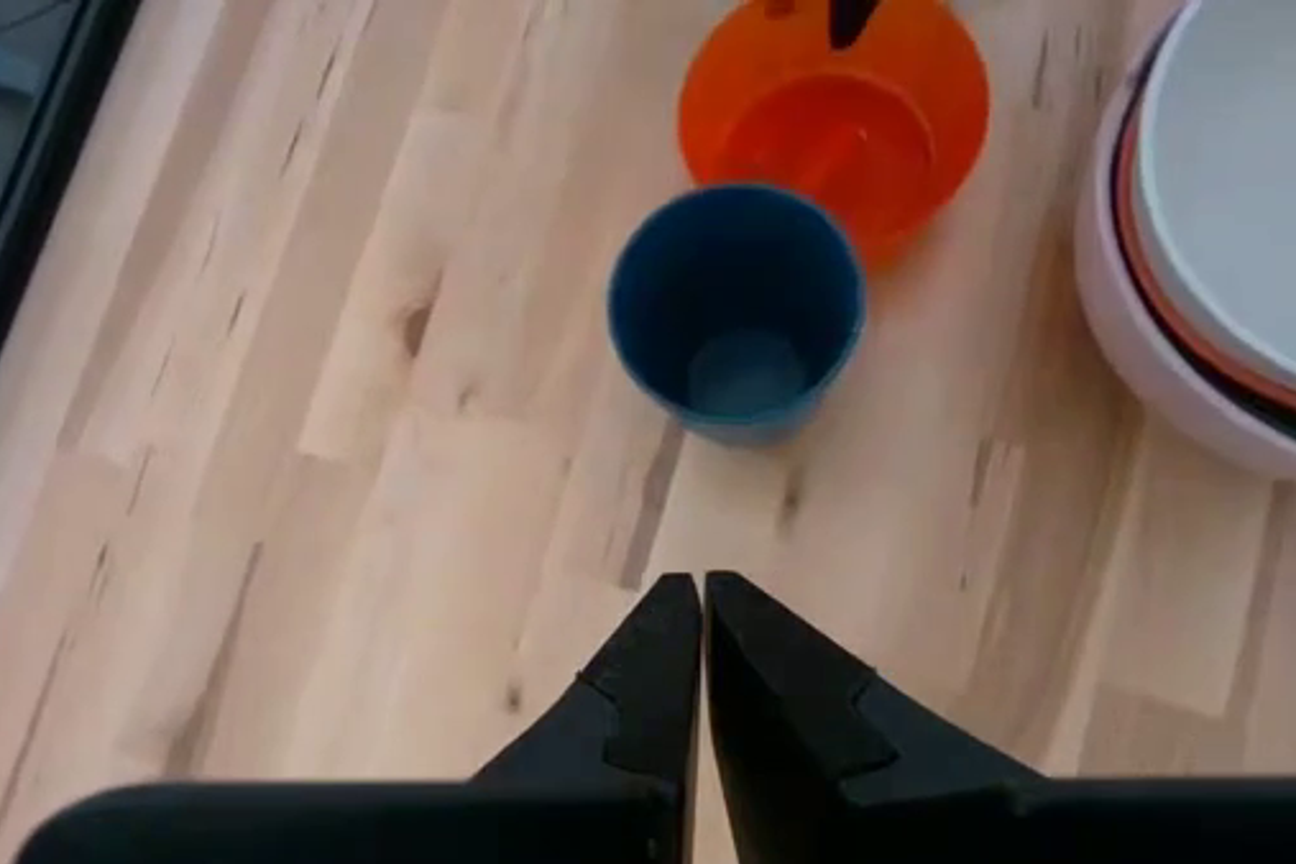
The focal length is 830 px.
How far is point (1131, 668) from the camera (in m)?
0.309
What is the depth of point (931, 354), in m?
0.342
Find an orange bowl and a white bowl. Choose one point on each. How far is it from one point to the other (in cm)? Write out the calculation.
Orange bowl: pixel (852, 126), depth ≈ 36.3 cm
White bowl: pixel (1289, 118), depth ≈ 25.4 cm
Difference across the image ≈ 11.5 cm
Depth difference = 36.3 − 25.4 = 10.9 cm
Distance = √(difference across the image² + depth difference²) = √(11.5² + 10.9²) = 15.8 cm
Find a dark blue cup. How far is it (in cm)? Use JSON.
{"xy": [737, 282], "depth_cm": 31.7}
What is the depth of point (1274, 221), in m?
0.258
